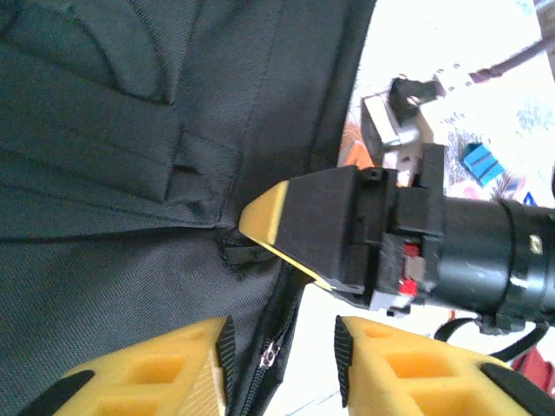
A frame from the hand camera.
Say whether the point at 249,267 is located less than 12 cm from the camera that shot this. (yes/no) no
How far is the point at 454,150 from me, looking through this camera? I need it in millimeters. approx. 418 mm
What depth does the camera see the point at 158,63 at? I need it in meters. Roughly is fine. approx. 0.17 m
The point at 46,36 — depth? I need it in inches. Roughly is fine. approx. 6 in
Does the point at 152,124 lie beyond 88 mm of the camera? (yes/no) yes
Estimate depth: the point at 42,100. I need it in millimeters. approx. 148 mm
